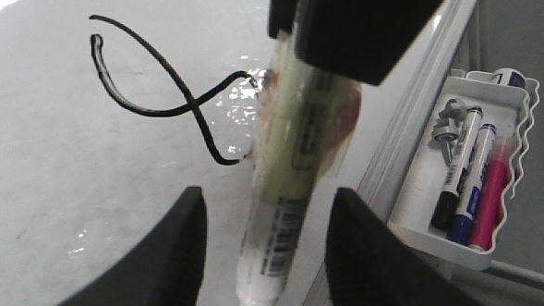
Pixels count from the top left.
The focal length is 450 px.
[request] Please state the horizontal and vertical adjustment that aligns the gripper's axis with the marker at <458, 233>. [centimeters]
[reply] right 16.2cm, down 17.3cm
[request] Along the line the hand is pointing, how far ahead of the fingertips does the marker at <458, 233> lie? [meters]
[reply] approx. 0.216m
